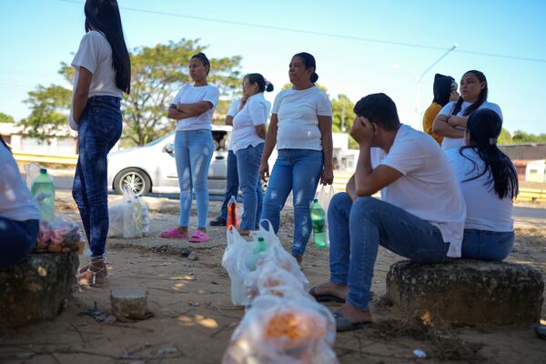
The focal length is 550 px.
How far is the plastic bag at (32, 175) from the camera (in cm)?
412.5
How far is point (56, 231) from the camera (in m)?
3.04
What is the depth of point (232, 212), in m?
6.30
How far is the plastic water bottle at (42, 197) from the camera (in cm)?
406.6
